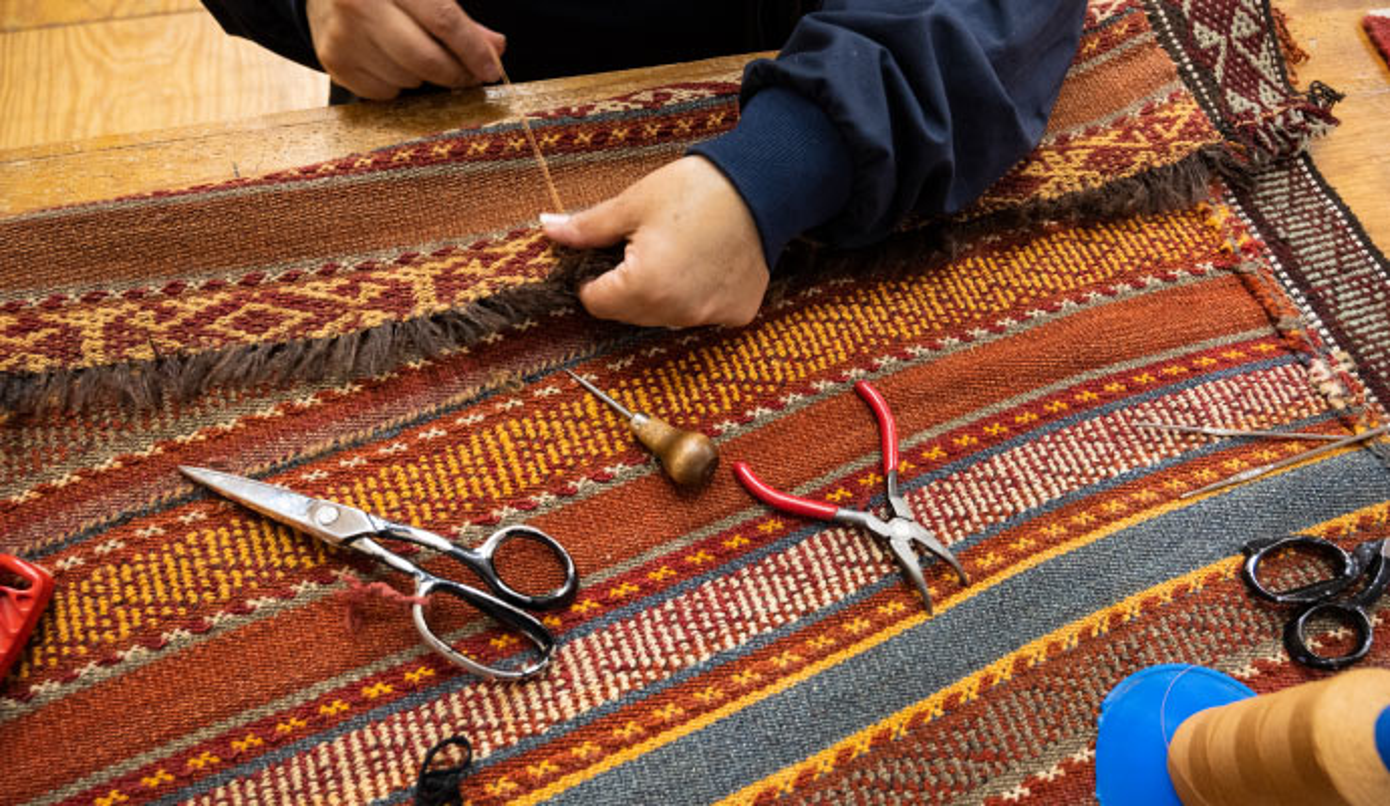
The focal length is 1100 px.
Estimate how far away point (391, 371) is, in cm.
60.3
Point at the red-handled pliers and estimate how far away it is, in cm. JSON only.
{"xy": [869, 520], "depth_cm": 58.6}
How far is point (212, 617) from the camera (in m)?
0.548
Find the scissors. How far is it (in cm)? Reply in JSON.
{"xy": [426, 585], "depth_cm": 54.3}
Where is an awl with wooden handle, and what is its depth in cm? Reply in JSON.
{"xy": [667, 442], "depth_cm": 58.2}
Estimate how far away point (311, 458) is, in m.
0.582
